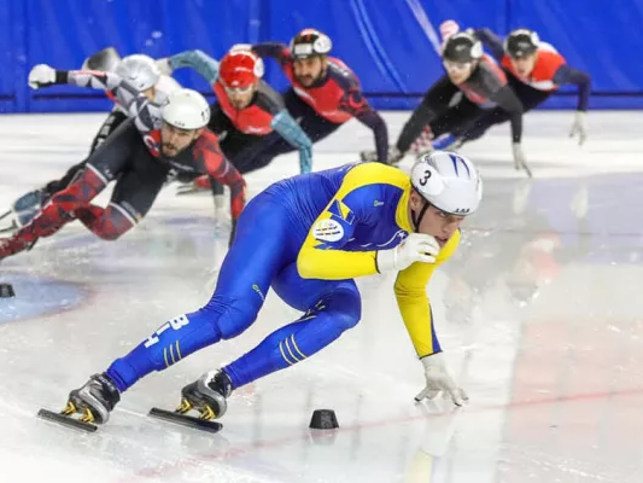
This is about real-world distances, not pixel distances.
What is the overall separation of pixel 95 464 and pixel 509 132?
21.5 m

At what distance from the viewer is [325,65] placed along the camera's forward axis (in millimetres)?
18172

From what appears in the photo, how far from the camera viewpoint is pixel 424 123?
808 inches

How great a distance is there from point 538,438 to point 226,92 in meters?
9.35

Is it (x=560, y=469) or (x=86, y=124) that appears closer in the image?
(x=560, y=469)

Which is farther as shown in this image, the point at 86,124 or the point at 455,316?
the point at 86,124

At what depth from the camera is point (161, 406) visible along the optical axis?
27.2 ft

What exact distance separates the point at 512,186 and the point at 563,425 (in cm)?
1157

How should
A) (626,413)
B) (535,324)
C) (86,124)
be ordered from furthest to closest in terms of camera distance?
(86,124) > (535,324) > (626,413)

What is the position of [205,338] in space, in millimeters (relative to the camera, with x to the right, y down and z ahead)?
(-331, 278, 7655)

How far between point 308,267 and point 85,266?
5.86 m

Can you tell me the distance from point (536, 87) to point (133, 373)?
1486 centimetres

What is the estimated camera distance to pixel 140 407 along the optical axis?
8217mm

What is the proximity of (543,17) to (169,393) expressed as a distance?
21.5 meters

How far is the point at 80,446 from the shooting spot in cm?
738

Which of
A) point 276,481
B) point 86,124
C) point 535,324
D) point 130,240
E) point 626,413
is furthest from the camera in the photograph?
point 86,124

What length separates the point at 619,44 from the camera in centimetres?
3008

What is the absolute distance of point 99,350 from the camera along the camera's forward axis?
32.0 ft

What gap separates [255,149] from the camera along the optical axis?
1734cm

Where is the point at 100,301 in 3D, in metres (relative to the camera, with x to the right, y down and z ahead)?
(-0.95, 0.26, 11.52)

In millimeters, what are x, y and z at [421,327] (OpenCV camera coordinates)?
(309, 266, 8251)

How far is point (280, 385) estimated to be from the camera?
28.9ft

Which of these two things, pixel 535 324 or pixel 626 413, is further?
pixel 535 324
